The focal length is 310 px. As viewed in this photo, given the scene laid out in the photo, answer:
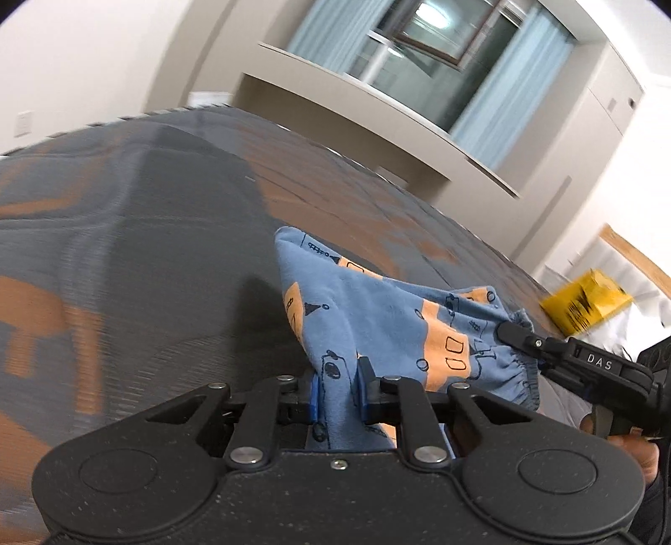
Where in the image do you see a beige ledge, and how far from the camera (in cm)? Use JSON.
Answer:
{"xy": [378, 109], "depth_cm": 152.9}

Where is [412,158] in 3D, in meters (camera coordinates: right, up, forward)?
(0.528, 0.978, 2.115)

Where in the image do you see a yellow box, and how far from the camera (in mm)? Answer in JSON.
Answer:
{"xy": [585, 304], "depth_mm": 818}

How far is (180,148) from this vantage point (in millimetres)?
475

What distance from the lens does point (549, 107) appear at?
5.449ft

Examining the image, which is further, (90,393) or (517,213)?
(517,213)

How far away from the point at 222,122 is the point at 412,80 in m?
2.010

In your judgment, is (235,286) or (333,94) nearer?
(235,286)

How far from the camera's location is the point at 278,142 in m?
0.861

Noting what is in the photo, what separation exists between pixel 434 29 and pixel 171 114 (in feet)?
7.551

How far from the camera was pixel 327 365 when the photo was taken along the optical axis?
13.6 centimetres

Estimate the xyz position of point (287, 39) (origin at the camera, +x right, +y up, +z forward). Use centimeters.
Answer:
(-36.0, 173.5, 161.9)

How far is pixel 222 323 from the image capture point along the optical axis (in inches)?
9.60

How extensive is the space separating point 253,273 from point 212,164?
0.303 metres

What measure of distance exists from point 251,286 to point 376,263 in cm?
25.7

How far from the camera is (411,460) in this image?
58 millimetres

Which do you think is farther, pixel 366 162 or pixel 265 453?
pixel 366 162

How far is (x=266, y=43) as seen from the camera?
1.373 meters

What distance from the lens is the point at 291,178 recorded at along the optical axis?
63.6 cm
